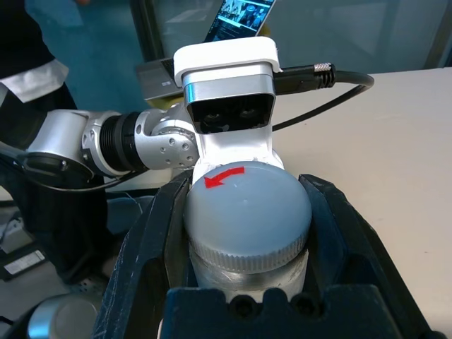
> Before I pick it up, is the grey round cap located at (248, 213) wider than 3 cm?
Yep.
